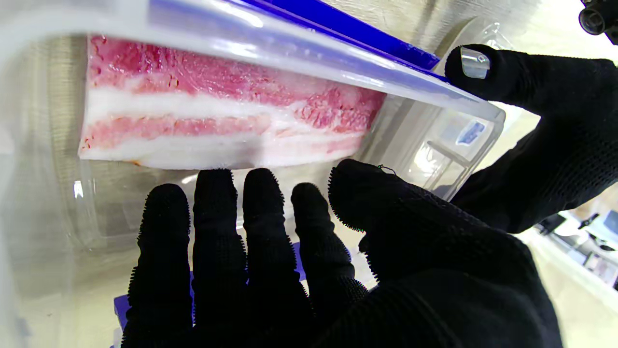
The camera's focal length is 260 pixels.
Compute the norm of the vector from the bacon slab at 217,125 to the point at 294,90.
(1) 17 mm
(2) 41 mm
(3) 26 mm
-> (2) 41 mm
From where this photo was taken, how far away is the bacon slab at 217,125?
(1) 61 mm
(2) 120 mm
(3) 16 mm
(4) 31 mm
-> (2) 120 mm
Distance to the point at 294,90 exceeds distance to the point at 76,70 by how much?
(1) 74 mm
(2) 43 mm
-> (2) 43 mm
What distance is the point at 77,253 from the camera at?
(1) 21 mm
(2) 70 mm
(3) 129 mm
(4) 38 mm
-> (3) 129 mm
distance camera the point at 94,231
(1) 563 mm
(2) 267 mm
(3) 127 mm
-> (3) 127 mm
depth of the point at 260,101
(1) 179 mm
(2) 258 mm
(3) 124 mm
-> (3) 124 mm
